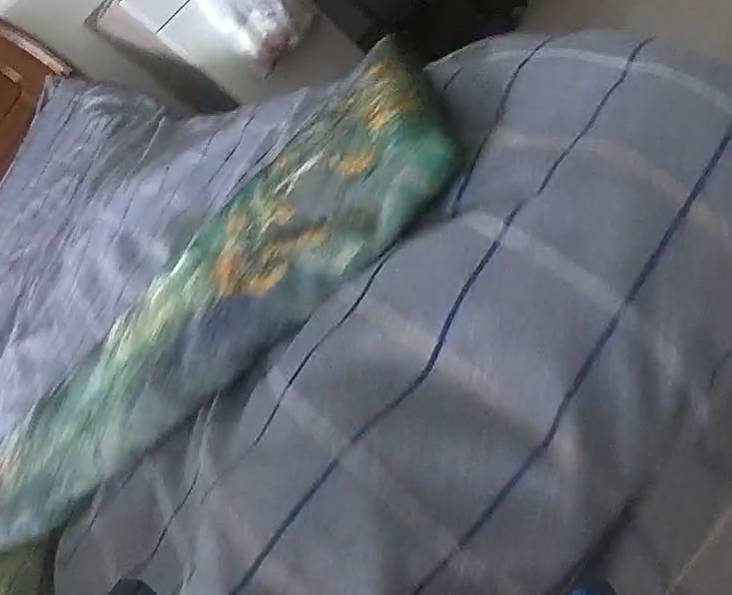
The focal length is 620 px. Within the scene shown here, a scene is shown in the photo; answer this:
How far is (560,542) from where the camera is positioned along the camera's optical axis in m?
0.178

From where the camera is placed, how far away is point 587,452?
0.183 meters

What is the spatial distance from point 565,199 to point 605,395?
0.075m

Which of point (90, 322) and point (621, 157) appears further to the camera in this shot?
point (90, 322)

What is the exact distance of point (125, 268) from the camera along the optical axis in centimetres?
56.7

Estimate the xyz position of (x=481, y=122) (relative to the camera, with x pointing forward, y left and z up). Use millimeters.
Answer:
(272, -52, 82)

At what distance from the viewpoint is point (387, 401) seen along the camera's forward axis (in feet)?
0.710

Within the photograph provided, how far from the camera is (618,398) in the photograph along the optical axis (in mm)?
185

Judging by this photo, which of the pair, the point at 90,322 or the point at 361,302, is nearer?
the point at 361,302

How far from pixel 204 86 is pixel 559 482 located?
1737 millimetres

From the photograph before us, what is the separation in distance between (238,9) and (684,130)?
1.563 metres

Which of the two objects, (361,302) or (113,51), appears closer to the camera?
(361,302)

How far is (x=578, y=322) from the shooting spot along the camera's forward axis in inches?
7.69

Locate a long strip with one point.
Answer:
(191, 297)

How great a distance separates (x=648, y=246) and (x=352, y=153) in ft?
0.506

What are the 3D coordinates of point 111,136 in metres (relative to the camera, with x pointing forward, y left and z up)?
(1.381, 0.610, 0.417)

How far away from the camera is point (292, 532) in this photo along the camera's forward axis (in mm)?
205

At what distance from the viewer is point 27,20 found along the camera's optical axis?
5.394ft
